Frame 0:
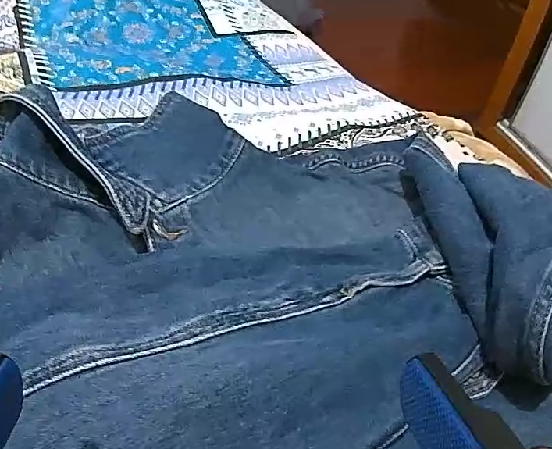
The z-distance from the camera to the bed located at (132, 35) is 49 centimetres.
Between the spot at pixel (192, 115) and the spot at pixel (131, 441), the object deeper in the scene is the spot at pixel (192, 115).
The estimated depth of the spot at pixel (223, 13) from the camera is 57 centimetres.
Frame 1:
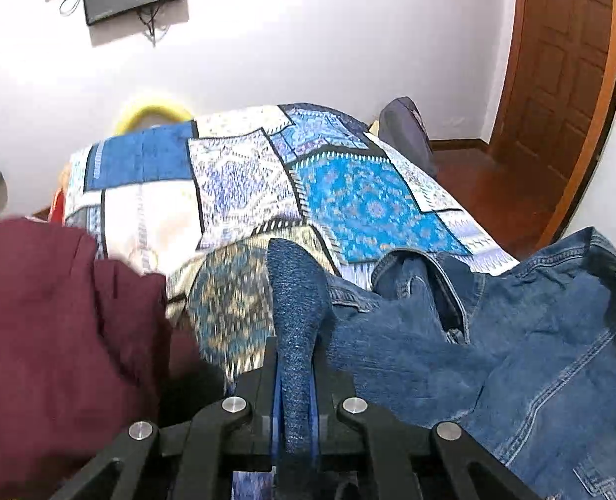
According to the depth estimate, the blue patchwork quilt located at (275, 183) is 51 centimetres from the camera.
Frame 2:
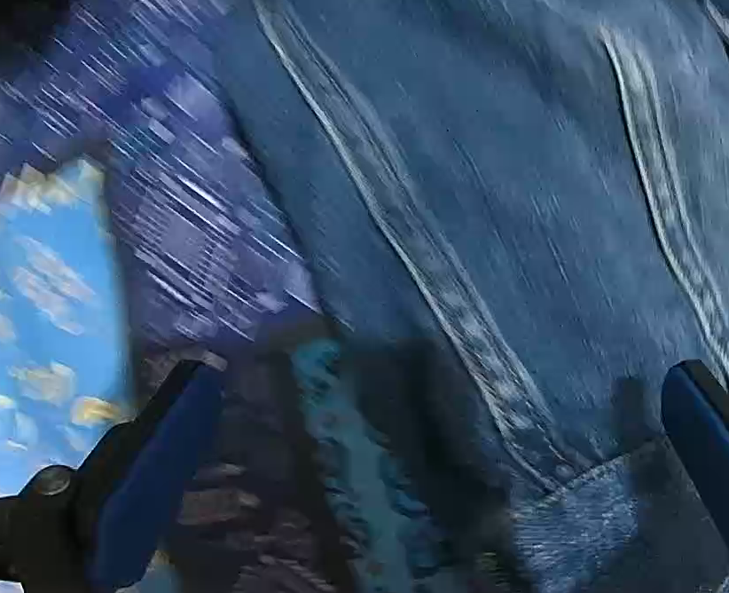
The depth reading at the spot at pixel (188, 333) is 16 centimetres.
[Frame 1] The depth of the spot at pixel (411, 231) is 49 centimetres.
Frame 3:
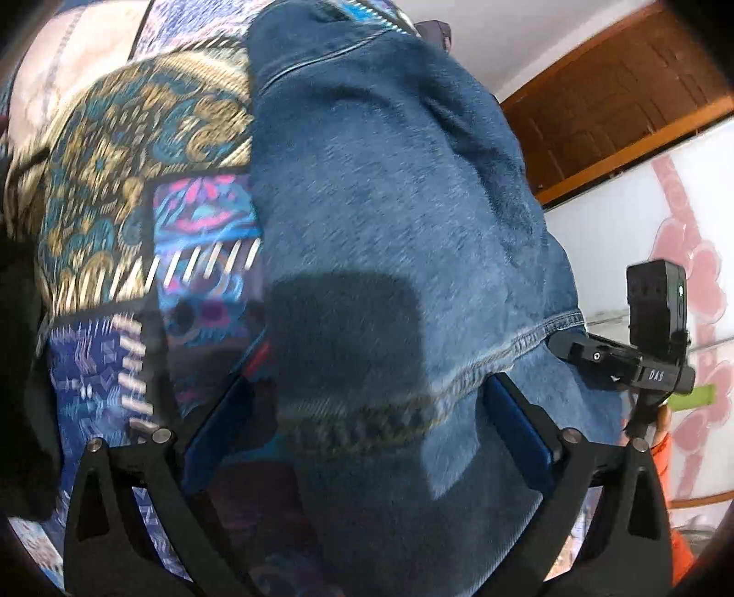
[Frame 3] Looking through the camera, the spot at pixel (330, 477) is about 8 centimetres away.
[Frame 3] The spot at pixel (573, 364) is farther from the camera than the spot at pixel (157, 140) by 5 centimetres.
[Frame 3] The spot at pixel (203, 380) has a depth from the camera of 10 centimetres.
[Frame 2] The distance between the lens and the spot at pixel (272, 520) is 15 centimetres.
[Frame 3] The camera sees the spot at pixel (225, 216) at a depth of 11 centimetres.
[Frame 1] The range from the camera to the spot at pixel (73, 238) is 20 centimetres.
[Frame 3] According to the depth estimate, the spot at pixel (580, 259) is 89 centimetres from the camera.
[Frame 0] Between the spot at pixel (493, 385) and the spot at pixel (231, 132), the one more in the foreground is the spot at pixel (493, 385).
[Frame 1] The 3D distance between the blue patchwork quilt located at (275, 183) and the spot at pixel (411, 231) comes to 24 centimetres.
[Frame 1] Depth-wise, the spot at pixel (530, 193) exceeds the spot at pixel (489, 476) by 151 centimetres.
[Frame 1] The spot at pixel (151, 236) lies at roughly 44 centimetres from the camera.
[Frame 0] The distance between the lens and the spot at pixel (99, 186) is 25 centimetres.
